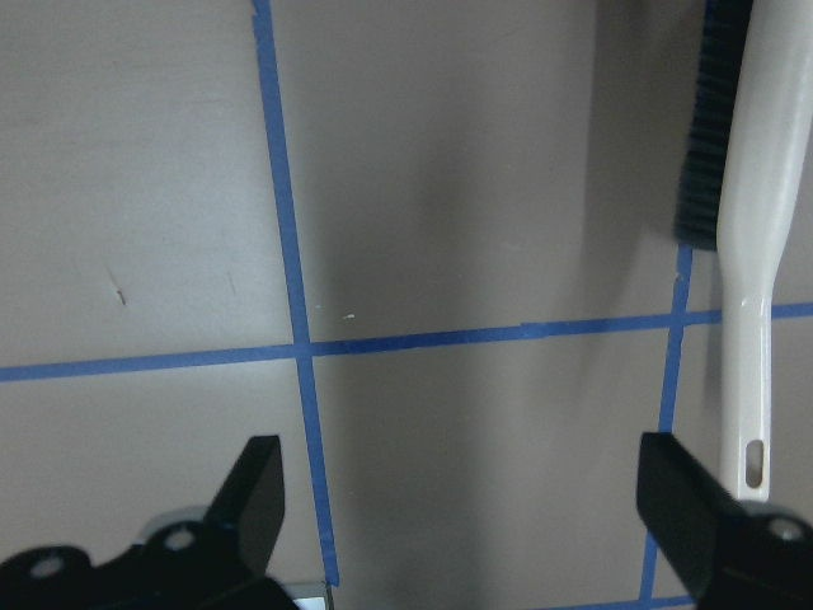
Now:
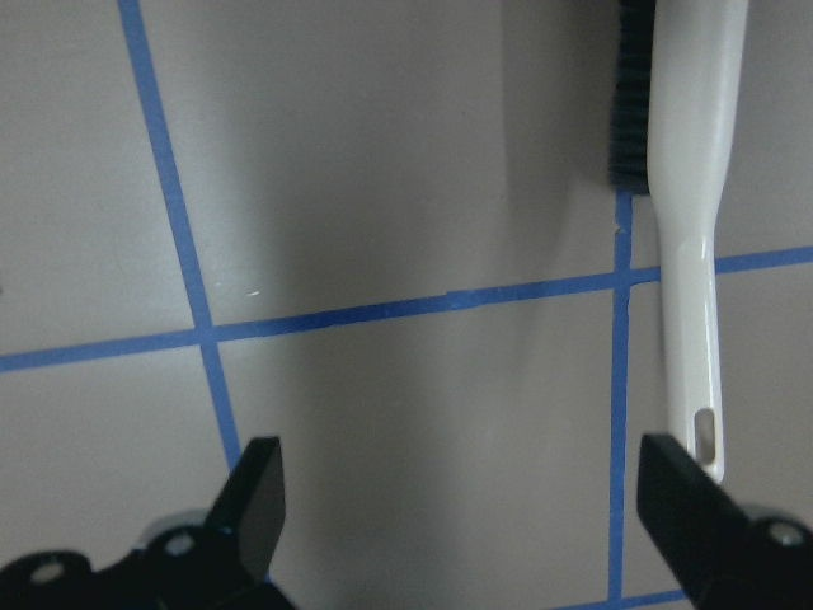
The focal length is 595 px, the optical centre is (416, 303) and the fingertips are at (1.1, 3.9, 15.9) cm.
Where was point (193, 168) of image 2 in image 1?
[307, 206]
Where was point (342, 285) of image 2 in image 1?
[428, 312]
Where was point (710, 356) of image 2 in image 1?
[763, 395]
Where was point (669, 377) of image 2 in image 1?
[724, 412]
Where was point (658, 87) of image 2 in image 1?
[733, 161]
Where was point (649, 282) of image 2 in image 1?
[702, 324]
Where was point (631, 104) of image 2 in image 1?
[704, 173]
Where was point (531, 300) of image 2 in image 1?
[595, 334]
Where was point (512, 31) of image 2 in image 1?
[600, 102]
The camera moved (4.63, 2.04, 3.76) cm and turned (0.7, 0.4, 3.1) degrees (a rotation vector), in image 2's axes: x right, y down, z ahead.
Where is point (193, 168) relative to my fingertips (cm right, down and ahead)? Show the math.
Same point in image 1: (307, 206)
Lens distortion: small
Corrected for the turn = (307, 206) rotated by (-0.7, -0.4, -3.1) degrees = (298, 219)
Parallax in x = 298 - 193 = 105 px
Pixels from centre = 298 - 416 = -118 px
Depth = (focal length · move right - pixels from centre · move ahead) / parallax = (595 · 4.63 - (-118) · 3.76) / 105 = (2754.85 - (-443.68)) / 105 = 3198.53 / 105 = 30.5 cm
Right of the camera = (x - centre x) · depth / focal length = (193 - 416) · 30.5 / 595 = -11.4 cm
Down from the camera = (y - centre y) · depth / focal length = (168 - 303) · 30.5 / 595 = -6.9 cm
From the fingertips = (right, down, depth) - fingertips = (-11.4, -6.9, 30.5) - (1.1, 3.9, 15.9) = (-12.5, -10.8, 14.6) cm
Would closing now pinch that exact spot? no
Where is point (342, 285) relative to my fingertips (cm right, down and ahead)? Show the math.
Same point in image 1: (428, 312)
Lens distortion: small
Corrected for the turn = (428, 312) rotated by (-0.7, -0.4, -3.1) degrees = (425, 319)
Parallax in x = 425 - 342 = 83 px
Pixels from centre = 425 - 416 = 9 px
Depth = (focal length · move right - pixels from centre · move ahead) / parallax = (595 · 4.63 - 9 · 3.76) / 83 = (2754.85 - 33.84) / 83 = 2721.01 / 83 = 32.8 cm
Right of the camera = (x - centre x) · depth / focal length = (342 - 416) · 32.8 / 595 = -4.1 cm
Down from the camera = (y - centre y) · depth / focal length = (285 - 303) · 32.8 / 595 = -1.0 cm
From the fingertips = (right, down, depth) - fingertips = (-4.1, -1.0, 32.8) - (1.1, 3.9, 15.9) = (-5.2, -4.9, 16.9) cm
Would closing now pinch that exact spot? no
